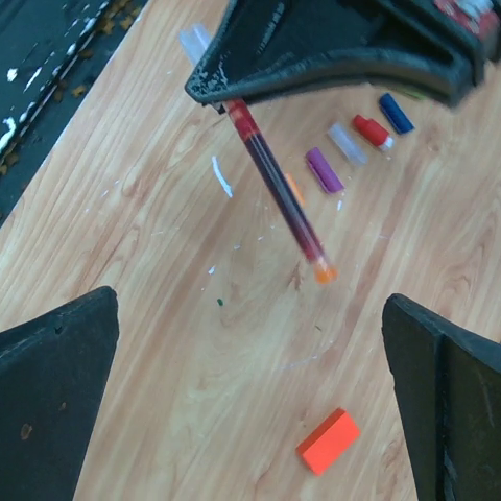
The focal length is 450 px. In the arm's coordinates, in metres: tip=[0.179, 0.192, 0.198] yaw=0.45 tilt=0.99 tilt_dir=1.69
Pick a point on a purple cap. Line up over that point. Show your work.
Purple cap: pixel (331, 185)
Where the gripper would land: (146, 282)
Offset right in the image ≈ 0.148 m
Offset up in the image ≈ 0.077 m
Image right, in the arm's axes = (cos(yaw), sin(yaw)) = (cos(0.45), sin(0.45)) = (0.900, 0.435)
Image up, in the arm's axes = (-sin(yaw), cos(yaw)) = (-0.435, 0.900)
Move = offset right · image right + offset up · image up = 0.148 · (0.900, 0.435) + 0.077 · (-0.435, 0.900) = (0.100, 0.134) m
Goal = tip + move = (0.179, 0.192) + (0.100, 0.134) = (0.279, 0.326) m
Distance to move = √(0.100² + 0.134²) = 0.167 m
Already lined up (within 0.02 m)? 0.167 ≥ 0.02, so no
